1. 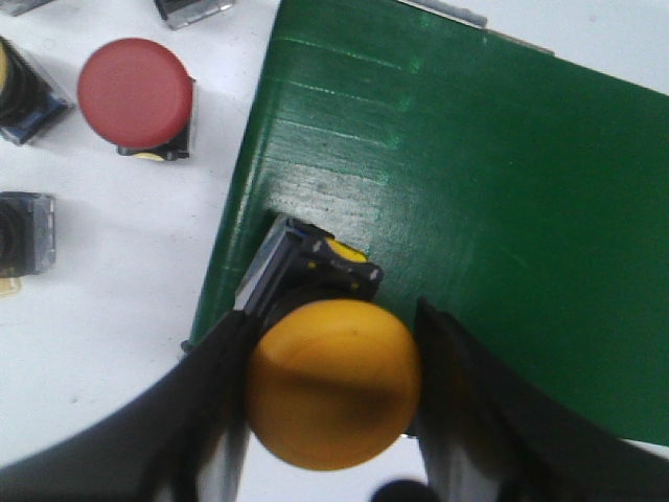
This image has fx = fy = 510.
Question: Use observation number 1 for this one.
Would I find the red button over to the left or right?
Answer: Left.

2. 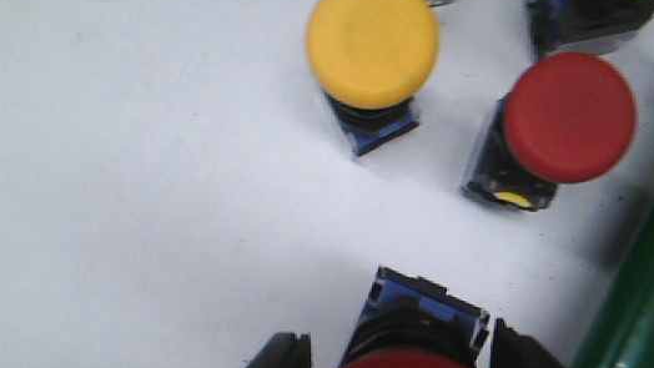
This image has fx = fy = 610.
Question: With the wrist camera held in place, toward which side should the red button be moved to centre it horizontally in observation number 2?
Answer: Left.

